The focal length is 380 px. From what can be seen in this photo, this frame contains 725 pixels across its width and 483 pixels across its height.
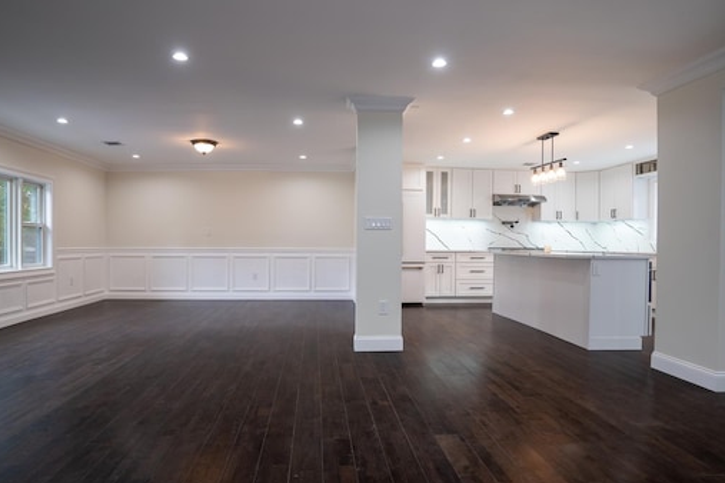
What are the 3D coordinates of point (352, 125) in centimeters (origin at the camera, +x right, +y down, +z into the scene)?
(-13, -145, 482)

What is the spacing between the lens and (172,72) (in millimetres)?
3257

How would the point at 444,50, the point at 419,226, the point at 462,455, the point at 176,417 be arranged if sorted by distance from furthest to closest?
the point at 419,226 > the point at 444,50 > the point at 176,417 > the point at 462,455

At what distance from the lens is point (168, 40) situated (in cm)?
275

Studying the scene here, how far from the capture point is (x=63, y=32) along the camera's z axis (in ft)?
8.60

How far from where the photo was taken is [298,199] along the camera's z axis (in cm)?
764

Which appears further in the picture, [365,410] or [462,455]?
[365,410]

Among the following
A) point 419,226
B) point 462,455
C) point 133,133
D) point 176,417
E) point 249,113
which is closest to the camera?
point 462,455

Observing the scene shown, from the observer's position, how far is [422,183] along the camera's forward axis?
6980 millimetres

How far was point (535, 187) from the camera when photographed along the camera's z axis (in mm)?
7683

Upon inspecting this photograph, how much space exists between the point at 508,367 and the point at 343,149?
4.00 meters

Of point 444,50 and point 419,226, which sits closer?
point 444,50

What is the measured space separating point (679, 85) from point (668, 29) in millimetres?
934

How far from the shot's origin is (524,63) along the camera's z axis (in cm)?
315

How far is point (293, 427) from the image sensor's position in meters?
2.35

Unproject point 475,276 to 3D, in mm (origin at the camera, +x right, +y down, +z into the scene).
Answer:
(2108, 664, 7282)

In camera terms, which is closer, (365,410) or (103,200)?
(365,410)

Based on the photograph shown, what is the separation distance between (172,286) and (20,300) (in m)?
2.45

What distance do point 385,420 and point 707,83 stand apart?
3.61 m

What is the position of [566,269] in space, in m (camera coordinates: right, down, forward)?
(2.35, 0.32, 4.50)

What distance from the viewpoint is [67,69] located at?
3.19 metres

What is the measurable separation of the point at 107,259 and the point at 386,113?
639cm

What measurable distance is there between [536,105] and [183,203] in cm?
639
